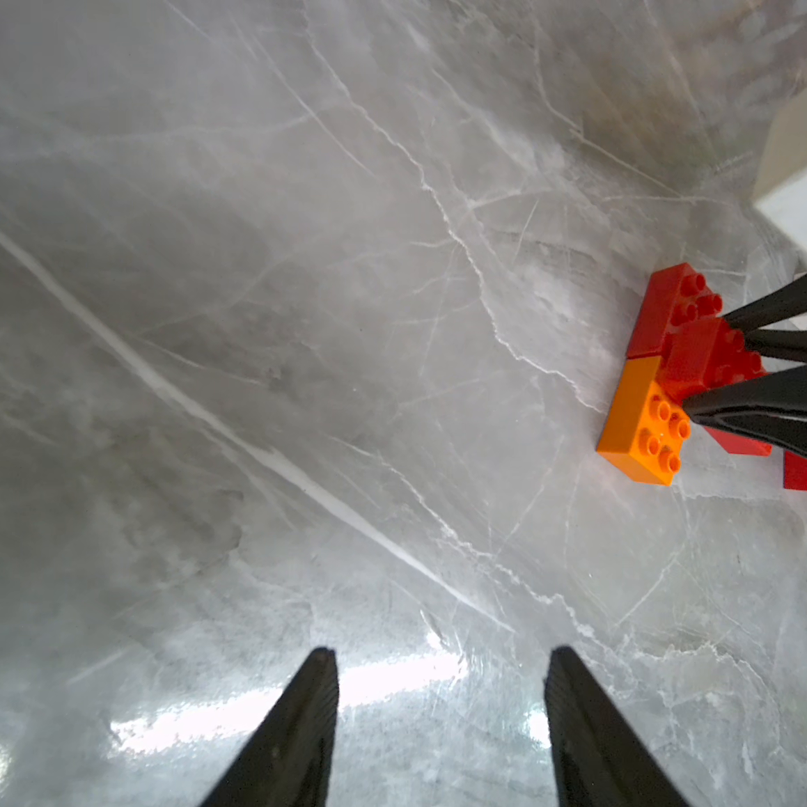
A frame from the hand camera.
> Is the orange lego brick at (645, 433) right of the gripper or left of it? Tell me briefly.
From the hand's current position, the orange lego brick at (645, 433) is to the right.
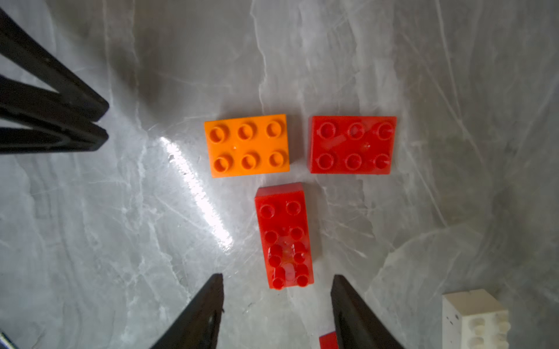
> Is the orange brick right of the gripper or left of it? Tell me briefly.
From the hand's current position, the orange brick is to the left.
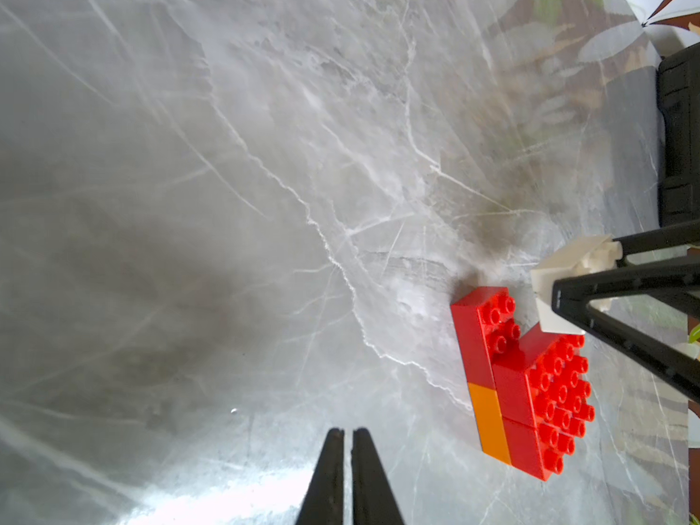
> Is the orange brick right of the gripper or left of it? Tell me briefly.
From the hand's current position, the orange brick is to the right.
